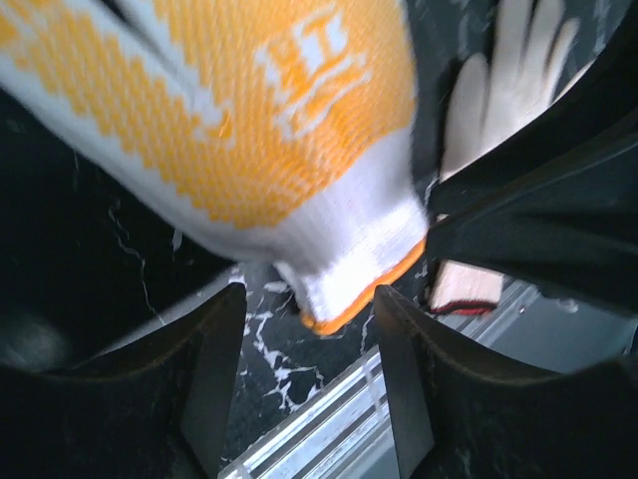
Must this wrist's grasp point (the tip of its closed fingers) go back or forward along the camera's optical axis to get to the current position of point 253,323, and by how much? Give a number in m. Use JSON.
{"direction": "forward", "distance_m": 0.027}

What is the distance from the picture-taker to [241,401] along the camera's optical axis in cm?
18.5

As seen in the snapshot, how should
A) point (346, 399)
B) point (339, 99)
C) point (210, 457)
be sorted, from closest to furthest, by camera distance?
1. point (210, 457)
2. point (339, 99)
3. point (346, 399)

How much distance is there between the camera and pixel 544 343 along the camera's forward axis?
0.43 m

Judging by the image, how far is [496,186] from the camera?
0.604 feet

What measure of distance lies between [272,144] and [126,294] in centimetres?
7.4

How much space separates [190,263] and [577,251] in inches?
5.62

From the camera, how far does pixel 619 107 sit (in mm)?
157

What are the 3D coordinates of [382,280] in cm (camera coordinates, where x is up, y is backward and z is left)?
(-1.8, -18.4, -3.3)

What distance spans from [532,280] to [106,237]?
5.99 inches

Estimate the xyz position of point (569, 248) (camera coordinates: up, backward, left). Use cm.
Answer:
(-0.2, -14.1, -9.4)

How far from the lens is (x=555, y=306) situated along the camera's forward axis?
0.42 metres

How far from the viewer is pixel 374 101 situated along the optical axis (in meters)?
0.16

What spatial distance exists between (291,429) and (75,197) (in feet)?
0.53

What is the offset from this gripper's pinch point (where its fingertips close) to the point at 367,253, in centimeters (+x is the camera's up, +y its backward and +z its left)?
(1.4, -2.6, -2.6)

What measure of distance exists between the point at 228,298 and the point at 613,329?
718 millimetres

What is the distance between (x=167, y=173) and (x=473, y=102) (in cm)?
17.8

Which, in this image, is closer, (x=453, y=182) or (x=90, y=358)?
(x=90, y=358)

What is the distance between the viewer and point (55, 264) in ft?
0.40

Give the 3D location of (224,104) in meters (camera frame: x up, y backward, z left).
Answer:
(0.044, -0.123, 0.027)

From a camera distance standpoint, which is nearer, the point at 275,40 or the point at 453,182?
the point at 275,40

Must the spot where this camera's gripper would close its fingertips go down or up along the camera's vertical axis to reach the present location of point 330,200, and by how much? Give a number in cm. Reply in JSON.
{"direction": "up", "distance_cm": 3.6}

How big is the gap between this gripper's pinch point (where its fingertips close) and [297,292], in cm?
2.5

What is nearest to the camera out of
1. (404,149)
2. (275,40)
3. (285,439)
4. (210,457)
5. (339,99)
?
(210,457)

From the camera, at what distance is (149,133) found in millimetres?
112

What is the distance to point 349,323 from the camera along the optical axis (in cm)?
21.7

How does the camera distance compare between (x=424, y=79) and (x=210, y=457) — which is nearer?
(x=210, y=457)
